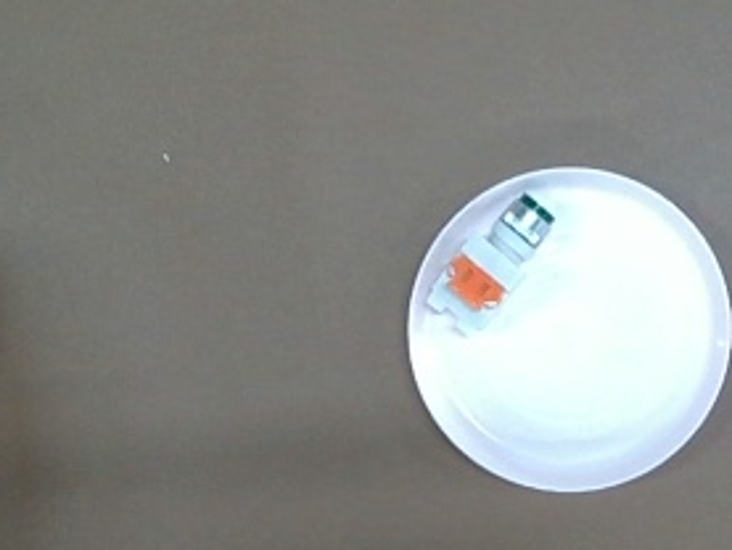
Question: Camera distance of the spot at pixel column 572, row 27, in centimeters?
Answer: Roughly 59.6 centimeters.

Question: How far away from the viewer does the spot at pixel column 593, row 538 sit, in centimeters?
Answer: Looks like 58.5 centimeters.

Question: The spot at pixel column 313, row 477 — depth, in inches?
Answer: Maybe 24.4 inches.

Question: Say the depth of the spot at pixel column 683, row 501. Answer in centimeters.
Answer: Roughly 57.5 centimeters from the viewpoint.

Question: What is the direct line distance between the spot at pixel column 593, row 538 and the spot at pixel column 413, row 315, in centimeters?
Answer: ~16.9 centimeters

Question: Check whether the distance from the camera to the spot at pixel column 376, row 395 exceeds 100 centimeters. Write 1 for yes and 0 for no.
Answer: 0

